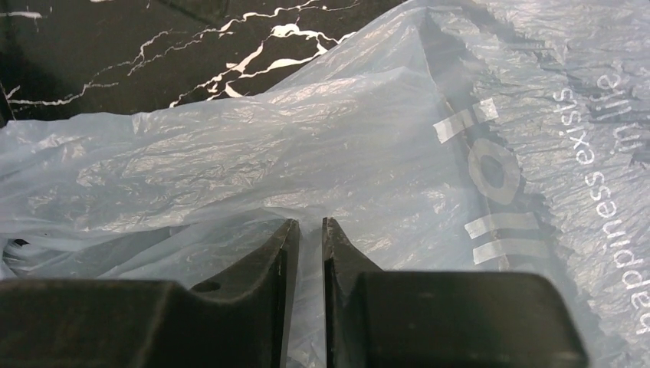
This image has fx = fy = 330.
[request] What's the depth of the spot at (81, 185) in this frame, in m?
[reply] 0.147 m
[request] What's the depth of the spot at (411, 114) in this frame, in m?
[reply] 0.182 m
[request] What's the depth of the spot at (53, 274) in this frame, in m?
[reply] 0.173 m
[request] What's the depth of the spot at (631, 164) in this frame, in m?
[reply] 0.158 m
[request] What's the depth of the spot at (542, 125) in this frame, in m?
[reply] 0.167 m
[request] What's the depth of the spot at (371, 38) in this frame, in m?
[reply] 0.180 m
